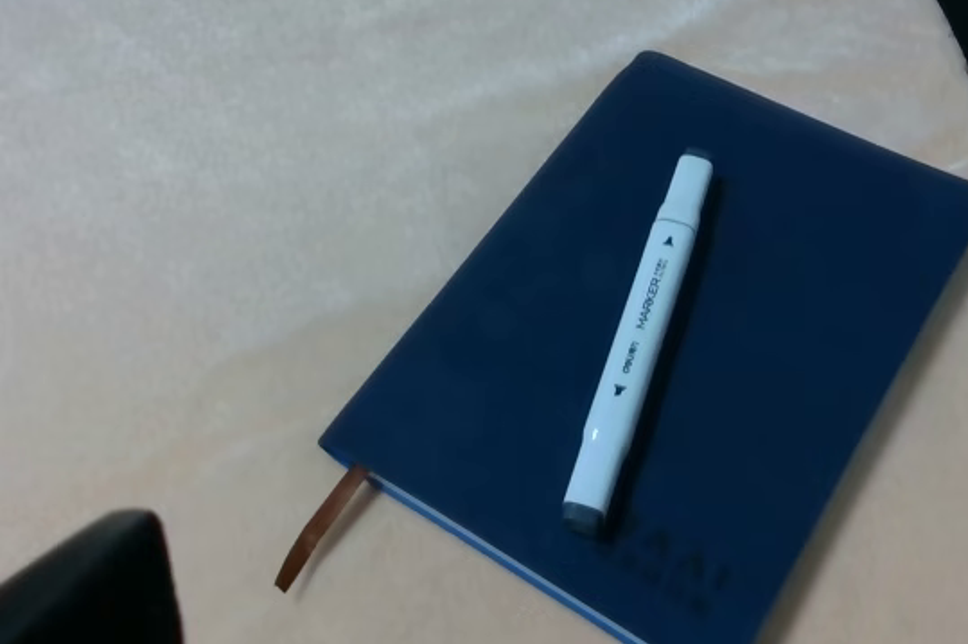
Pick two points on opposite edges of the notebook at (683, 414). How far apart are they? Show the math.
Physical size ≈ 15.0 cm
Opposite edges: (445, 286), (830, 494)
Size in the image = √((830 − 445)² + (494 − 286)²) = 438 px
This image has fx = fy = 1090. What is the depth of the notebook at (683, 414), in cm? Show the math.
Distance from the camera = focal length × physical size / size in the image = 1090 × 15.0 / 438 = 37.3 cm
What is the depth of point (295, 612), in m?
0.336
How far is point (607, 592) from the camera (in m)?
0.331
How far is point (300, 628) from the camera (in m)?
0.333
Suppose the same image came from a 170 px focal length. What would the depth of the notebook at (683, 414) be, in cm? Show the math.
Distance from the camera = focal length × physical size / size in the image = 170 × 15.0 / 438 = 5.8 cm
